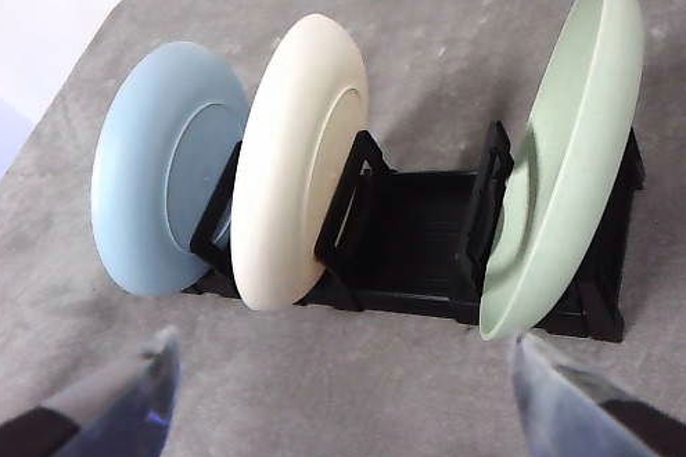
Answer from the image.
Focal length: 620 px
Q: Estimate depth: the blue plate.
[A] 33.5 in
[B] 16.6 in
A: [B]
Q: need distance the blue plate at (x=157, y=169) to the rack at (x=415, y=240)
[A] 4.2 in
[B] 7.5 in
A: [B]
